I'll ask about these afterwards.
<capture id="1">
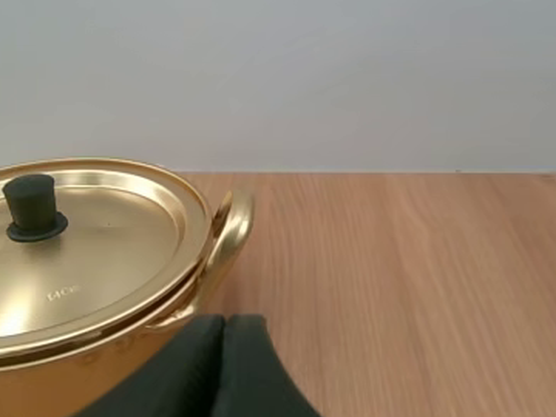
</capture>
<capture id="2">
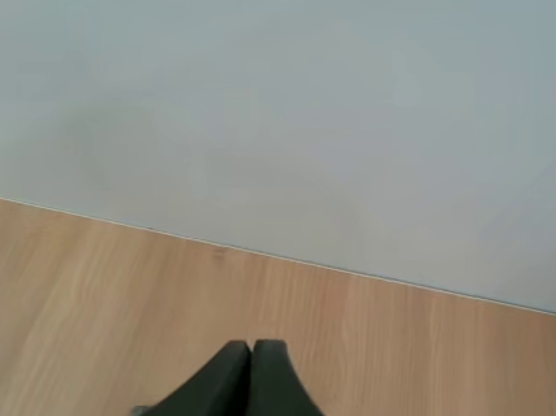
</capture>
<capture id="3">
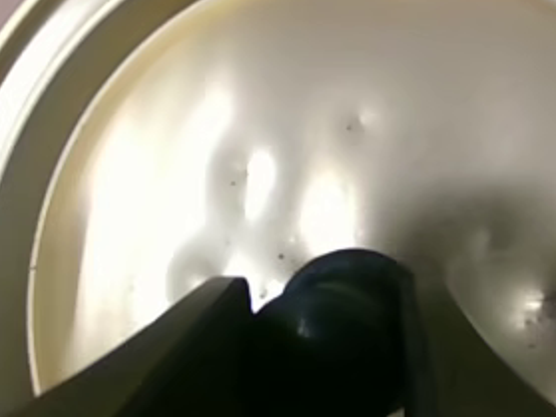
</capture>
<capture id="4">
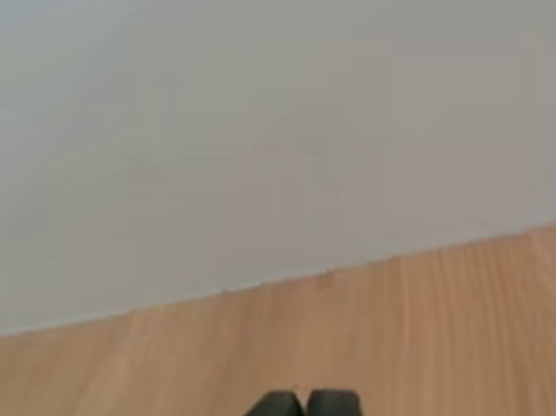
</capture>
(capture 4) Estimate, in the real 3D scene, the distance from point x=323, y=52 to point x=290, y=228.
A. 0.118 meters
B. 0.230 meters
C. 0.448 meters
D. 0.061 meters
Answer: A.
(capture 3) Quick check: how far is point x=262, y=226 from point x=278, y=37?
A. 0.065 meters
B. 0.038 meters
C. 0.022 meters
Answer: B.
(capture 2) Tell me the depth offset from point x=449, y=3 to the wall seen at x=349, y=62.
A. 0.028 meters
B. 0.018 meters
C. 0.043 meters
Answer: C.
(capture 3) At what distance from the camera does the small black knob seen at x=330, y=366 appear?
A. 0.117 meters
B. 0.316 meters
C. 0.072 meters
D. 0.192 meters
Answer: A.
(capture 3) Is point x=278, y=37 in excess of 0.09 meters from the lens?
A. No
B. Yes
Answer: B.
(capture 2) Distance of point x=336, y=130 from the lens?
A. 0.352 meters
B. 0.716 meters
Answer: A.
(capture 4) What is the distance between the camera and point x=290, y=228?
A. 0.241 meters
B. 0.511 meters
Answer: B.
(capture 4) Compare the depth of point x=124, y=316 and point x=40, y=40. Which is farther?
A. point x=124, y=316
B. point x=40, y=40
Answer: A.
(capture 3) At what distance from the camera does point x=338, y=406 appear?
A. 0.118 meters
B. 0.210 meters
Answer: A.
